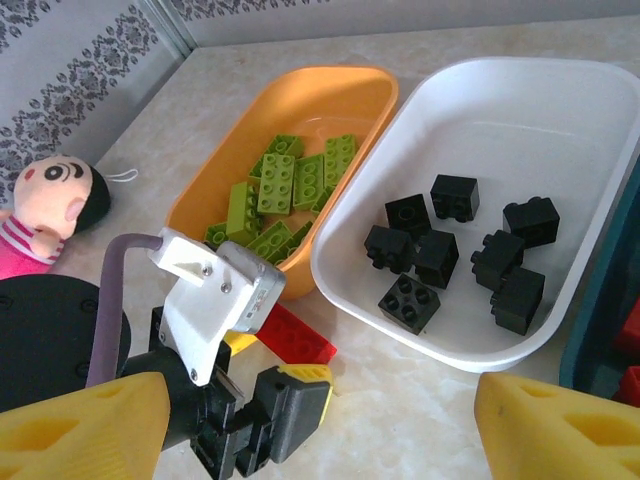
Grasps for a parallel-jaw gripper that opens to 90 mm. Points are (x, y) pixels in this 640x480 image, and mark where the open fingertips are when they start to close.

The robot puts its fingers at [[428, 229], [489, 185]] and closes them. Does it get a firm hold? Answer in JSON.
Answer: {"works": true}

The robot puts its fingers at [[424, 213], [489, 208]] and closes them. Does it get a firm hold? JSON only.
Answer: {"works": true}

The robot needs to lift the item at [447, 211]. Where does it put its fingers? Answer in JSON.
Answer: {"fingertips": [[430, 185], [486, 223]]}

